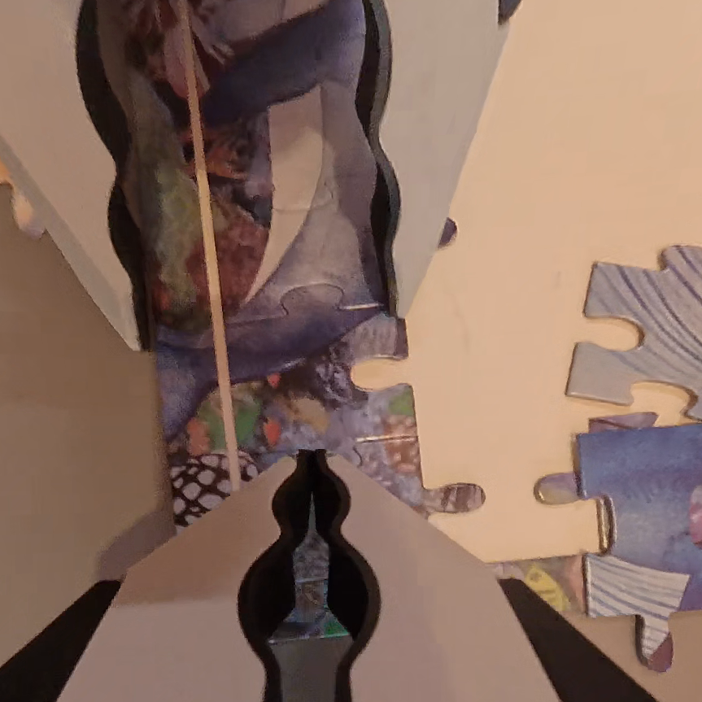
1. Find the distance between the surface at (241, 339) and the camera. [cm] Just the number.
17.5
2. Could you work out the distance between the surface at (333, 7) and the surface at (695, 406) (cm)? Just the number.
13.7
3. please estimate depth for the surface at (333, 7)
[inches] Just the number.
7.7
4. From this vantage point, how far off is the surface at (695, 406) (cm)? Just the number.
17.5
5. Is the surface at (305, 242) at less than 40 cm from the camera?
Yes
